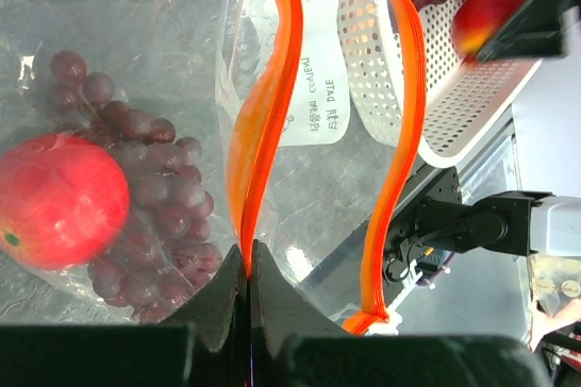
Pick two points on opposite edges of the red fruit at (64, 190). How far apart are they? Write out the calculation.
True size: about 7.7 cm
Edge pixels: (5, 250), (104, 151)
Size in pixels = sqrt((104 - 5)^2 + (250 - 151)^2) = 140 px
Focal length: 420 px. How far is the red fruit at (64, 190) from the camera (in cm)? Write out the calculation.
Distance = focal length * true size / size in pixels = 420 * 7.7 / 140 = 23.1 cm
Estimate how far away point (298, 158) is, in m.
0.424
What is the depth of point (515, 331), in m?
0.836
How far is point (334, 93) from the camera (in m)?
0.434
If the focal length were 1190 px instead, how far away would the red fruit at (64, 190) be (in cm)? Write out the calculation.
Distance = focal length * true size / size in pixels = 1190 * 7.7 / 140 = 65.5 cm
